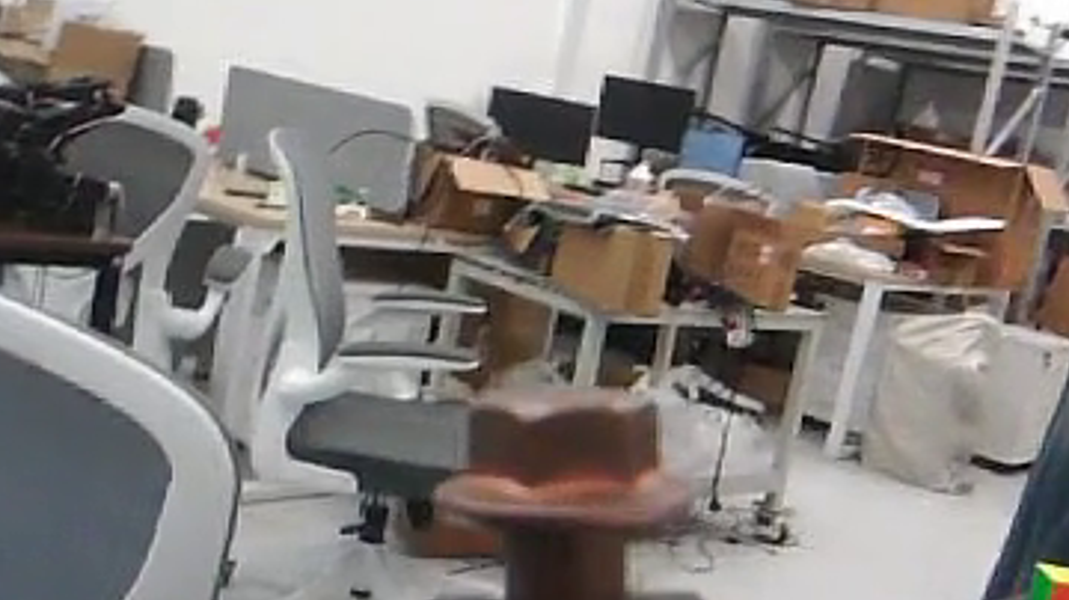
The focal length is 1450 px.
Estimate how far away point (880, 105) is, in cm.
674.9
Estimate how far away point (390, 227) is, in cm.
356.8
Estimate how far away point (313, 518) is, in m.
3.453
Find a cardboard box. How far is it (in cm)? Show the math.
Position in the image: (616, 271)
Edge pixels: (553, 258), (667, 277)
Size in the image = √((667 - 553)² + (277 - 258)²) = 116 px
Real size ≈ 28.0 cm
Distance from the camera = focal length × real size / size in the image = 1450 × 28.0 / 116 = 350.0 cm
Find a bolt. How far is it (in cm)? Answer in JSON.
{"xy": [562, 473], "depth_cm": 10.8}
